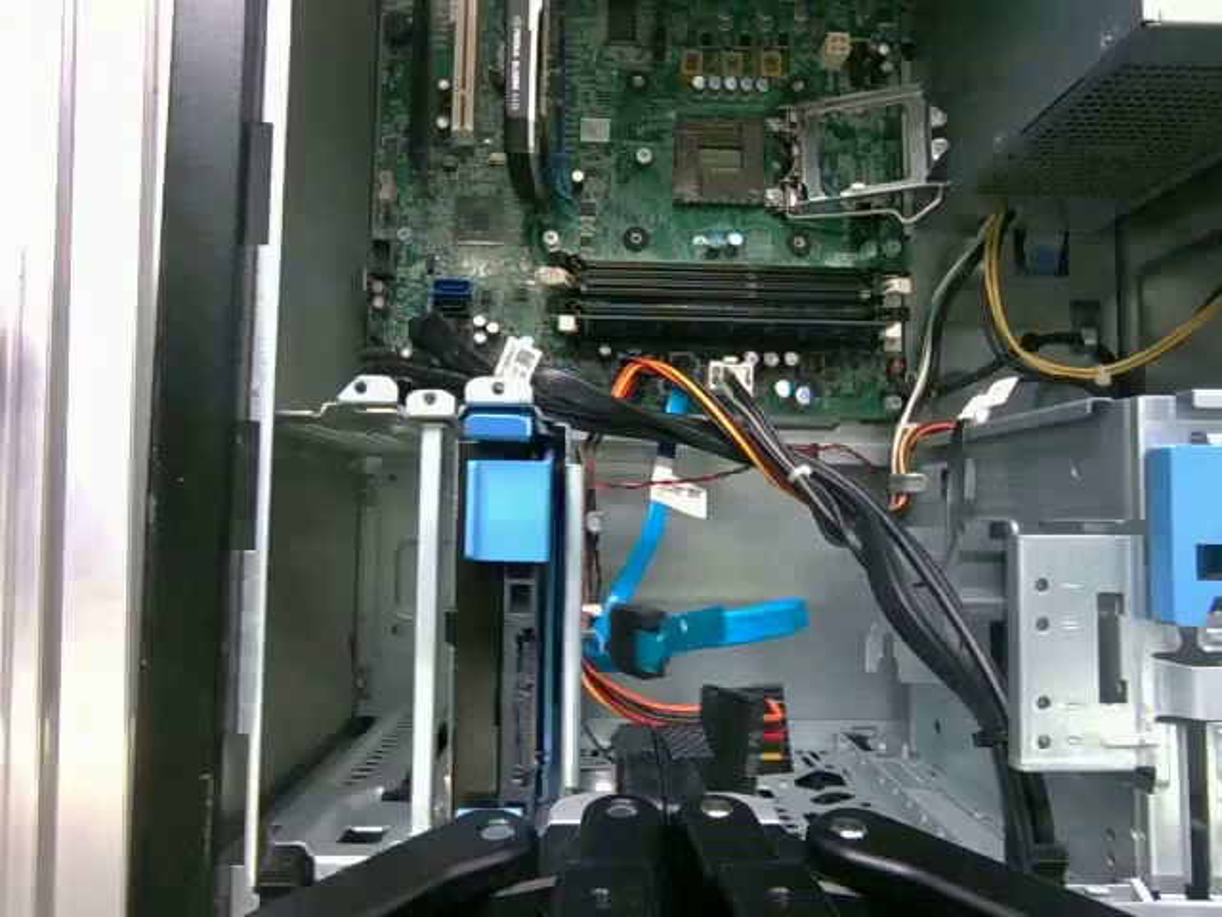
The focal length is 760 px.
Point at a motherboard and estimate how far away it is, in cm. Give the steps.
Position in the image: (617, 180)
Endpoints: (375, 200), (902, 214)
Size in pixels = √((902 − 375)² + (214 − 200)²) = 527 px
Real size ≈ 23.5 cm
Depth = focal length × real size ÷ size in pixels = 760 × 23.5 ÷ 527 = 33.9 cm
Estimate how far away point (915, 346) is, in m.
0.35
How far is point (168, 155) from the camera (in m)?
0.18
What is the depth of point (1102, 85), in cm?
23.8
